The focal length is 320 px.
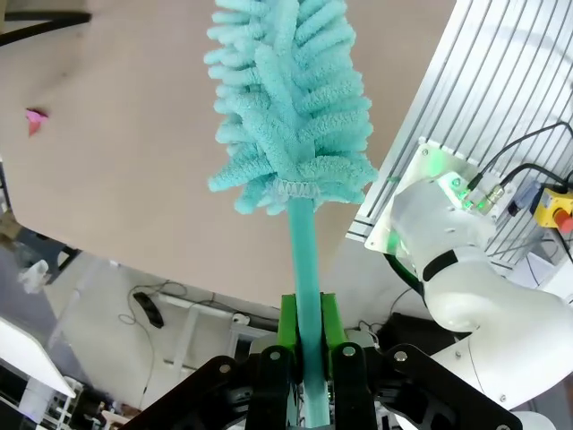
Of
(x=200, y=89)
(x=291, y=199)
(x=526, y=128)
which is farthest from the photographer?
(x=526, y=128)

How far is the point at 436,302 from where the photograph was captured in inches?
15.63

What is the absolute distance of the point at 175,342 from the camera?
228.6 centimetres

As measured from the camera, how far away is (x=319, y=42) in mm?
105

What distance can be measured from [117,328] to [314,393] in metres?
2.708

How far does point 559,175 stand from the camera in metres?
0.506

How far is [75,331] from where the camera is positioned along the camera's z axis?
2472mm

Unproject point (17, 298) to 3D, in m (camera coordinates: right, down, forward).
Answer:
(-2.610, 0.753, 2.267)

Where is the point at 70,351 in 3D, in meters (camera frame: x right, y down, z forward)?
(-2.423, 1.453, 2.814)

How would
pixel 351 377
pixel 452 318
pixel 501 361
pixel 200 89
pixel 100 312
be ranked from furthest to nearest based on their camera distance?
pixel 100 312
pixel 452 318
pixel 200 89
pixel 501 361
pixel 351 377

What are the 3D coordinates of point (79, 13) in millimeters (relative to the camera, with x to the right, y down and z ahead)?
(-256, -251, 277)

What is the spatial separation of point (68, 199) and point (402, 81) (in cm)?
51.3

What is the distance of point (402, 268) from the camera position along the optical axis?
594 millimetres

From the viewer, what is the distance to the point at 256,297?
1.815ft

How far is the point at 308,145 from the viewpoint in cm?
10.9

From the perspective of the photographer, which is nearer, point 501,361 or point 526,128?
point 501,361

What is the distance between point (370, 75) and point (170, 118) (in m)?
0.238

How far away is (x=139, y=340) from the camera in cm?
235.9

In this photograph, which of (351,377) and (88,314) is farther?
(88,314)

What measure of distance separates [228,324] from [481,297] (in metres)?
1.922

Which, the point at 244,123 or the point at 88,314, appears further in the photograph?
the point at 88,314

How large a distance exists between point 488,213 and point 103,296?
2376 mm

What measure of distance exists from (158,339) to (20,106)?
7.706ft
